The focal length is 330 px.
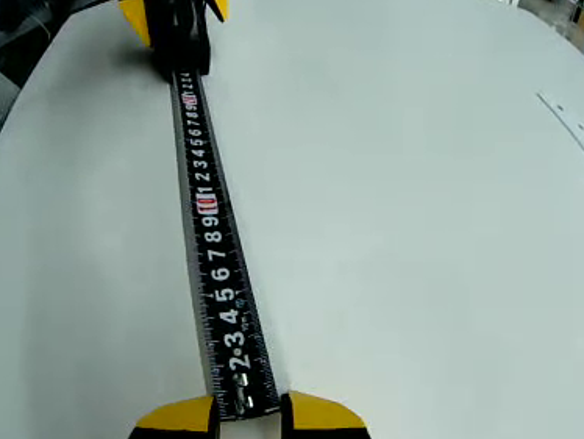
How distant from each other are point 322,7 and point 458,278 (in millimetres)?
339

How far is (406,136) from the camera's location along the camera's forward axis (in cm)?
21.0

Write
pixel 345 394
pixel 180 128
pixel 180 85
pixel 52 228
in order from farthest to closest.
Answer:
1. pixel 180 85
2. pixel 180 128
3. pixel 52 228
4. pixel 345 394

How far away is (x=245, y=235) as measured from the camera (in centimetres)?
16.3

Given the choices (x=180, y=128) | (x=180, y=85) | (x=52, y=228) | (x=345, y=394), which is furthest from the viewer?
(x=180, y=85)

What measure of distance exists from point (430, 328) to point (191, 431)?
0.378 ft

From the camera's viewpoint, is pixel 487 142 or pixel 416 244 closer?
pixel 416 244

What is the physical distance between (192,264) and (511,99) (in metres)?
0.323

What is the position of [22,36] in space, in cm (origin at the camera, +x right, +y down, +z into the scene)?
(-89.9, -66.0, 72.3)

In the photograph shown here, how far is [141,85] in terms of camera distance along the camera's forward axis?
0.775 feet

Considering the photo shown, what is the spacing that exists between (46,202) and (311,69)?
221 millimetres

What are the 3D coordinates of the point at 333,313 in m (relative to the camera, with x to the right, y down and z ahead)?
(0.019, 0.042, 0.144)

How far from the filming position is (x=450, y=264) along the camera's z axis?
0.525 ft

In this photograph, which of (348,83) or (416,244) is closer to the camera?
(416,244)

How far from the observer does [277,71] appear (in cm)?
24.6

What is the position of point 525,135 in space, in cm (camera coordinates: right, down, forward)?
(20.7, -7.5, 23.0)

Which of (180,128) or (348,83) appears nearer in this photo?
(180,128)

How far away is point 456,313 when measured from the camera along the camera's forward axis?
0.145 meters

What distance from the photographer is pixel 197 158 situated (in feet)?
0.604

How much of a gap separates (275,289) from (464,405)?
0.108m

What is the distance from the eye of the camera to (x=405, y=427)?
0.381 feet

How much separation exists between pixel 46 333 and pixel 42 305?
0.016m

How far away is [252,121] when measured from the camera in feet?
0.690
